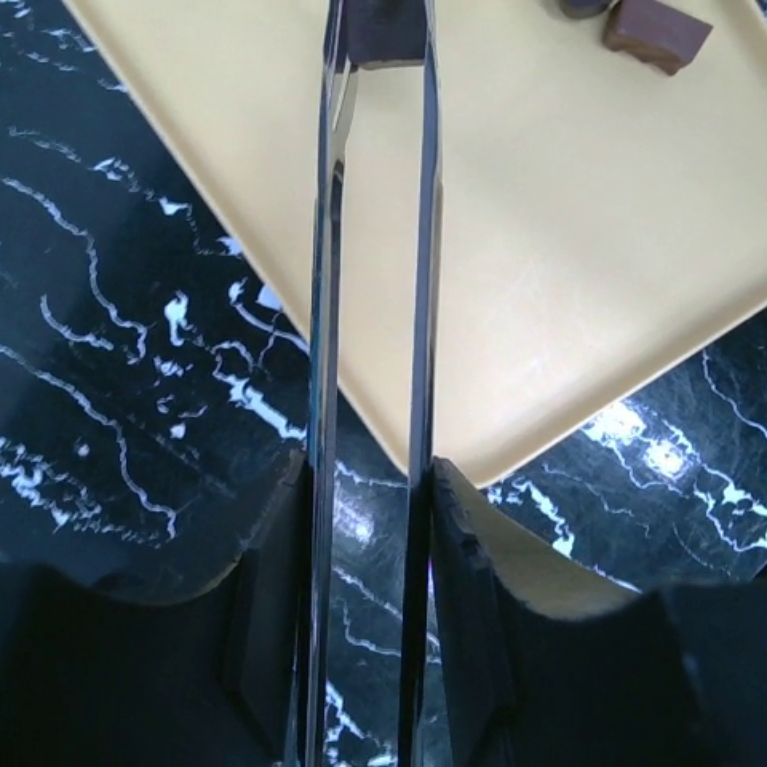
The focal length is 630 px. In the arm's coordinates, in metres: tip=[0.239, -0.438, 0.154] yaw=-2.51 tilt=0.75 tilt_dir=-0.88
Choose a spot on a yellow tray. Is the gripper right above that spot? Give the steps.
Yellow tray: at (633, 206)
Spot straight below the gripper: (388, 396)
Gap right in the image ≈ 0.103 m
Gap up in the image ≈ 0.085 m
Image right, in the arm's axes = (cos(yaw), sin(yaw)) = (cos(-2.51), sin(-2.51)) = (-0.807, -0.590)
Image up, in the arm's axes = (-sin(yaw), cos(yaw)) = (0.590, -0.807)
Move = gap right * image right + gap up * image up = 0.103 * (-0.807, -0.590) + 0.085 * (0.590, -0.807) = (-0.033, -0.129) m
Goal = tip + move = (0.239, -0.438) + (-0.033, -0.129) = (0.206, -0.567) m
Distance to move = sqrt((-0.033)^2 + (-0.129)^2) = 0.133 m
Lined up (within 0.02 m)? 0.133 >= 0.02, so no
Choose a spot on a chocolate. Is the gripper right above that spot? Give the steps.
Chocolate: at (651, 31)
Spot straight below the gripper: (388, 396)
Gap right in the image ≈ 0.100 m
Gap up in the image ≈ 0.146 m
Image right, in the arm's axes = (cos(yaw), sin(yaw)) = (cos(-2.51), sin(-2.51)) = (-0.807, -0.590)
Image up, in the arm's axes = (-sin(yaw), cos(yaw)) = (0.590, -0.807)
Move = gap right * image right + gap up * image up = 0.100 * (-0.807, -0.590) + 0.146 * (0.590, -0.807) = (0.005, -0.177) m
Goal = tip + move = (0.239, -0.438) + (0.005, -0.177) = (0.244, -0.615) m
Distance to move = sqrt(0.005^2 + (-0.177)^2) = 0.177 m
Lined up (within 0.02 m)? 0.177 >= 0.02, so no
